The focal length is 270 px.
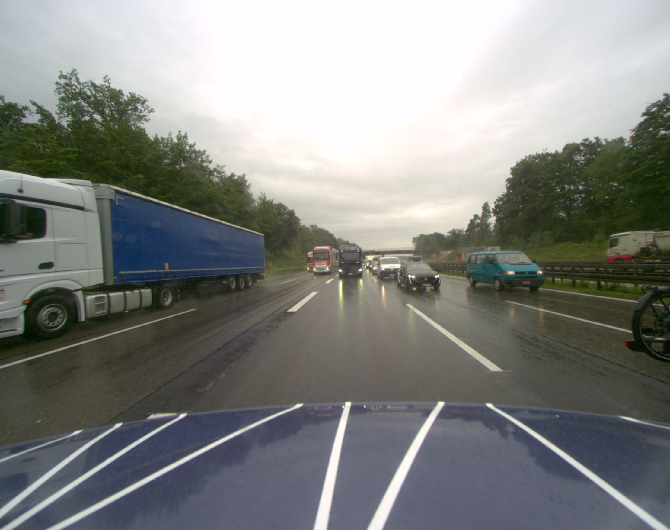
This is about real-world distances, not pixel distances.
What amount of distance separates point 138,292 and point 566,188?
3123 inches

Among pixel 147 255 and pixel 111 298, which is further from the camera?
pixel 147 255

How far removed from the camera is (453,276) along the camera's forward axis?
24938mm

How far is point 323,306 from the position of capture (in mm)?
10587

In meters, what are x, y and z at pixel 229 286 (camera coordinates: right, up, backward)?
(-5.81, -1.17, -15.64)

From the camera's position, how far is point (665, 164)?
3421 centimetres

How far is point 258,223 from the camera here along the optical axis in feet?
166

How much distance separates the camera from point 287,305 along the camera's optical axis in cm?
1103

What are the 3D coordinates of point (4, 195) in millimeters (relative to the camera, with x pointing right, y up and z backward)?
(-6665, 1408, -5951)

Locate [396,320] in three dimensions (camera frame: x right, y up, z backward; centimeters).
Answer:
(177, -156, -773)

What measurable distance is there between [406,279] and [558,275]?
7.42 metres

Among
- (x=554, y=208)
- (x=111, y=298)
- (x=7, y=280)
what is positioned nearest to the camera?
(x=7, y=280)

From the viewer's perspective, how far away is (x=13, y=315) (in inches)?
234

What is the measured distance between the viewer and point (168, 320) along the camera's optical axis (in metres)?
9.10

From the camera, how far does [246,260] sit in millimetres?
17888

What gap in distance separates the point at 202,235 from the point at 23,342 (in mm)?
7262

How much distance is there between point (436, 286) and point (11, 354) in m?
14.6

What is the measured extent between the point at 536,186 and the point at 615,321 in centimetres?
8684

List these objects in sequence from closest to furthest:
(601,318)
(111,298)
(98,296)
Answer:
(601,318) < (111,298) < (98,296)

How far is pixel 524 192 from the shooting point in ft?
223

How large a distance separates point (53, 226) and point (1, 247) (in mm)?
1102
